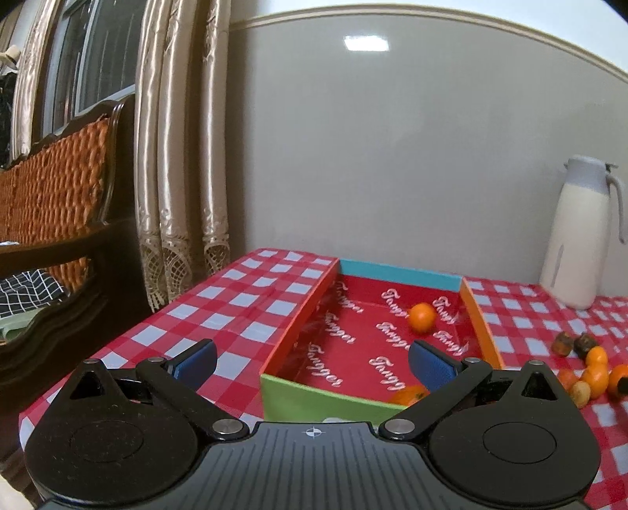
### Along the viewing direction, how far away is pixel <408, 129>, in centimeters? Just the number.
49.1

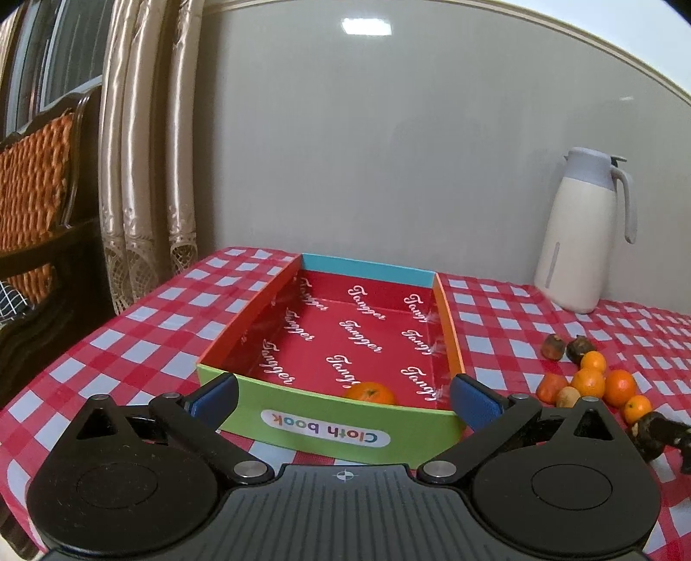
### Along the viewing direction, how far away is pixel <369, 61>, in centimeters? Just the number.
46.2

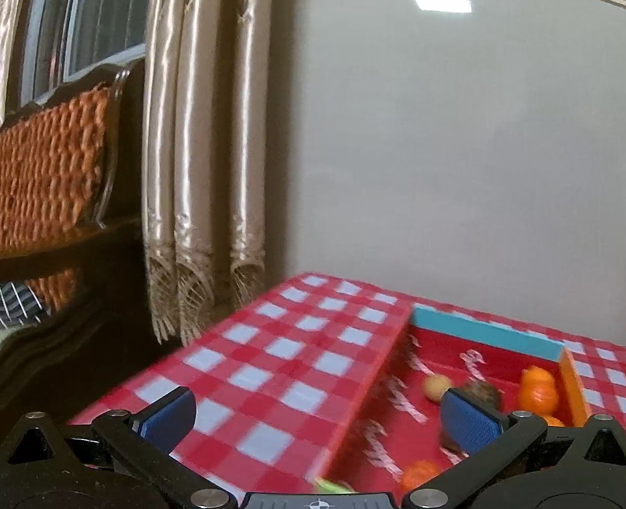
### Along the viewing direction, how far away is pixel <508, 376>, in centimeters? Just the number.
32.3

